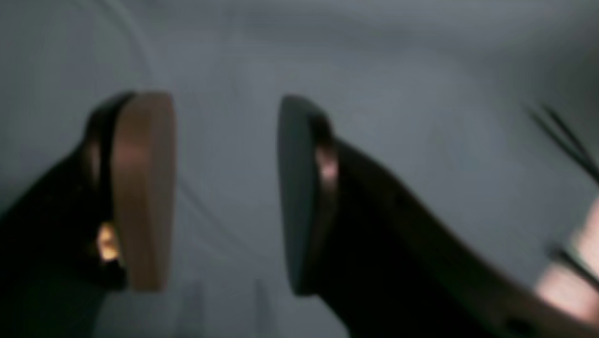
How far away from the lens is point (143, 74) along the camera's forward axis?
0.244 m

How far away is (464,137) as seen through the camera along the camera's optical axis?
231 mm

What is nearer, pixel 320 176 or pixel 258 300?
pixel 320 176

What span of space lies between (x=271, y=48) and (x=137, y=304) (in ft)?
0.529

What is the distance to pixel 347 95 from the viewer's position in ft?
0.768

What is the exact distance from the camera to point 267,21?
236 mm

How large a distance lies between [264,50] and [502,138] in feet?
0.393

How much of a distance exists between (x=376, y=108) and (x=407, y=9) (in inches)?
1.92

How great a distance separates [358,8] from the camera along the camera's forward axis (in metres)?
0.231

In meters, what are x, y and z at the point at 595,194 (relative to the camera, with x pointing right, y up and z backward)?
(0.128, -0.011, -0.229)

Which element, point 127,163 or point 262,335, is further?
point 262,335

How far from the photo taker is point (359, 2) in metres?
0.231

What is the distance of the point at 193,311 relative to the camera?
0.829 feet

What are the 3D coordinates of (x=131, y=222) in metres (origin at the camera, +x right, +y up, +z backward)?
(-0.031, -0.010, -0.083)

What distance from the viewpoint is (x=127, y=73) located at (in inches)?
9.64

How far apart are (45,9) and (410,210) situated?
259 mm

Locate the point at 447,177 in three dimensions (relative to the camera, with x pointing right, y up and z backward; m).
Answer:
(0.068, -0.004, -0.233)

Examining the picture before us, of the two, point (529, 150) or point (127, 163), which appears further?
point (529, 150)

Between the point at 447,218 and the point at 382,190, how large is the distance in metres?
0.161

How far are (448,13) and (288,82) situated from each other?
81 mm

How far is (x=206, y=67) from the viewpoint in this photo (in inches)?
9.46
